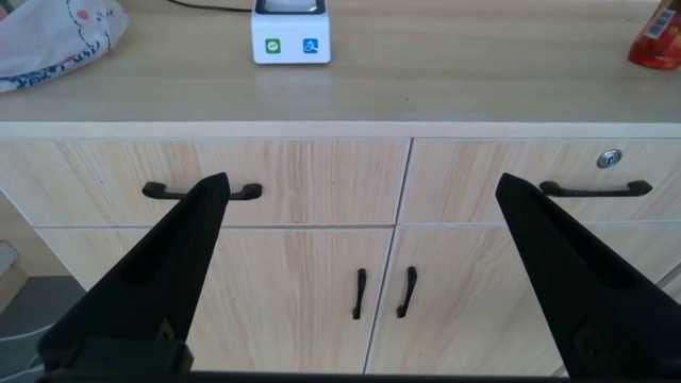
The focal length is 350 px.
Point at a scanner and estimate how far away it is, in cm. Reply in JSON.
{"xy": [291, 32], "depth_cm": 40.4}
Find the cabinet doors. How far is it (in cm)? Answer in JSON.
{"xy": [319, 277], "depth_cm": 50.5}
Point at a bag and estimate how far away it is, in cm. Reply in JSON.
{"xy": [53, 43], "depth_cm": 38.3}
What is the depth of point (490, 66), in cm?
44.9
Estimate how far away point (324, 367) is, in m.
0.731
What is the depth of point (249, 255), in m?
0.468
